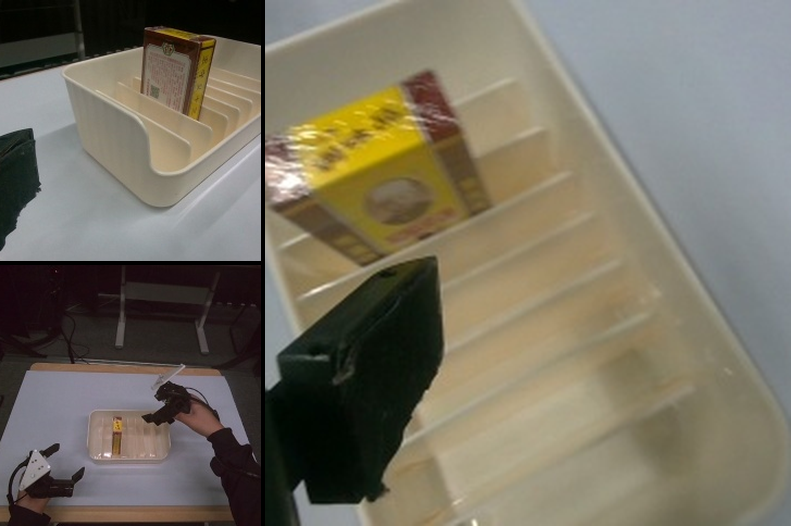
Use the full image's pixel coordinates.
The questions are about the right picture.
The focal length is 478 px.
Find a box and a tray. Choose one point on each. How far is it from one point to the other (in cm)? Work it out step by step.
Box: at (371, 165), depth ≈ 14.0 cm
Tray: at (555, 362), depth ≈ 22.4 cm
Gap in the image plane ≈ 9.0 cm
Depth gap = 22.4 - 14.0 = 8.4 cm
Total distance = √(gap in the image plane² + depth gap²) = √(9.0² + 8.4²) = 12.3 cm
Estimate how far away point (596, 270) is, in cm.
19.8
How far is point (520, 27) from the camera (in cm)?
20.0
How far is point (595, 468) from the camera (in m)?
0.224
